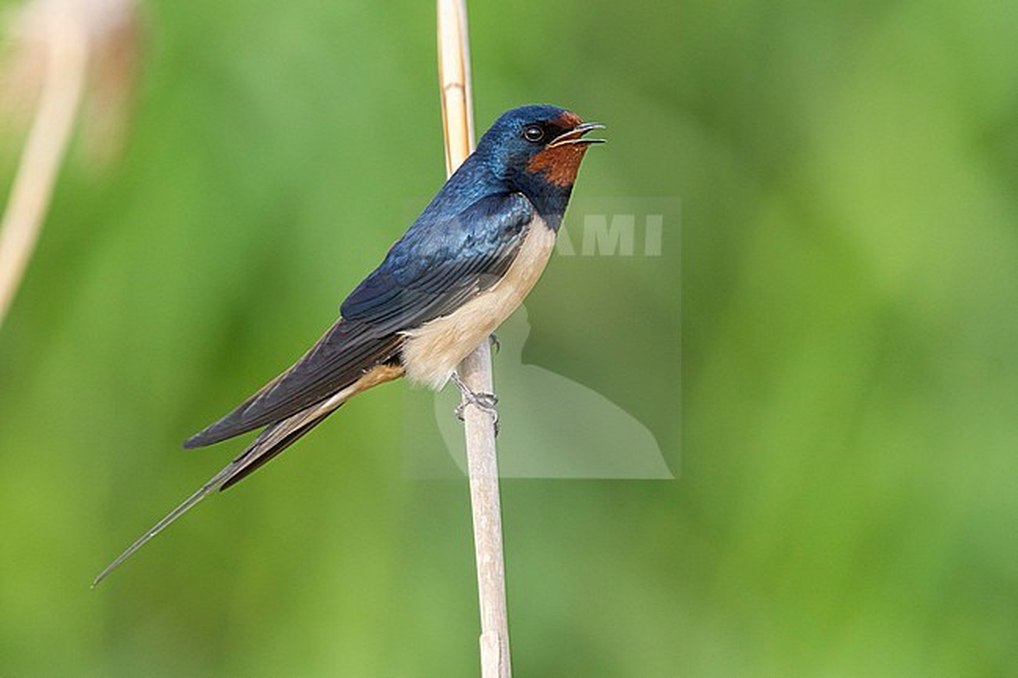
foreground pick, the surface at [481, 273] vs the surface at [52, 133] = surface at [52, 133]
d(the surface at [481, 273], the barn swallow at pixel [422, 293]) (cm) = 2.1
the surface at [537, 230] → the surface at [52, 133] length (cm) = 16.3
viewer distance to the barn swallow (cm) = 48.9
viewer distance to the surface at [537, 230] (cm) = 49.8
